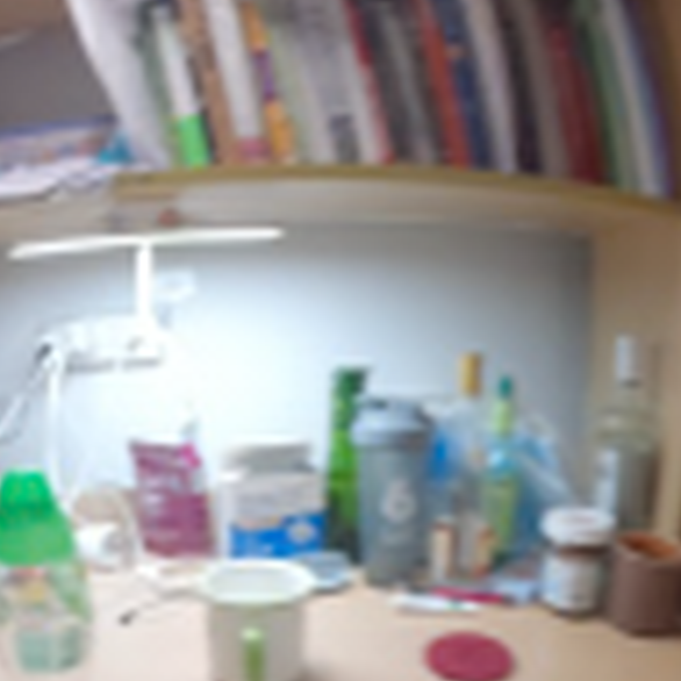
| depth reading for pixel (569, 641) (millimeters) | 567 |
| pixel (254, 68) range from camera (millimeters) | 618 |
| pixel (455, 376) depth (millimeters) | 1003 |
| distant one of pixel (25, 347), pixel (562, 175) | pixel (25, 347) |
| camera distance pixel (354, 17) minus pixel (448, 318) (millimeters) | -358 |
